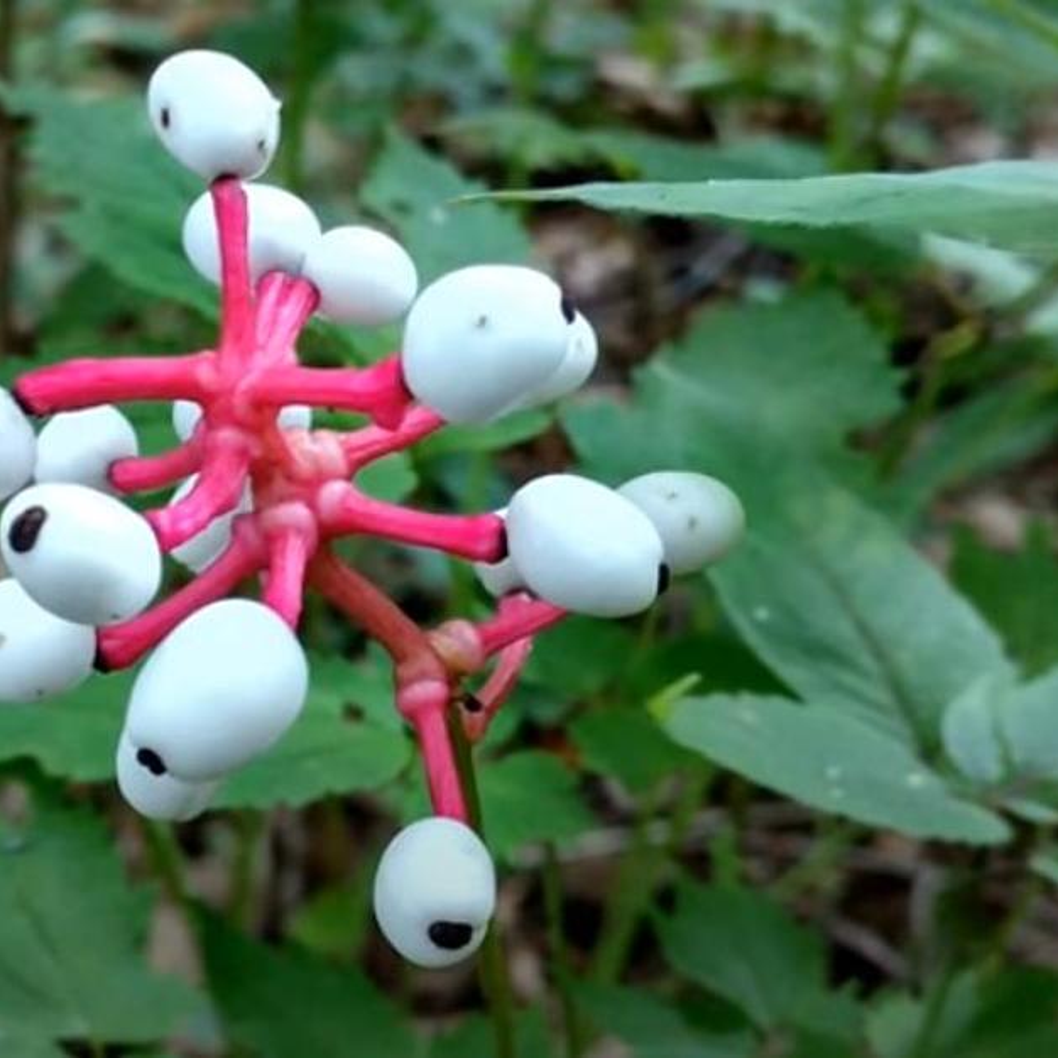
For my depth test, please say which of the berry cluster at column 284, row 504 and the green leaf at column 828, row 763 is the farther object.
green leaf
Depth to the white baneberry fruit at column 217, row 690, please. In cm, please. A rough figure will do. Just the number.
15
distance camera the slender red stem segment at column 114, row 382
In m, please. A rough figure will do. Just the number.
0.16
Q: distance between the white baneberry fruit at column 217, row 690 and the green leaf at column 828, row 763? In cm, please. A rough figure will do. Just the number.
7
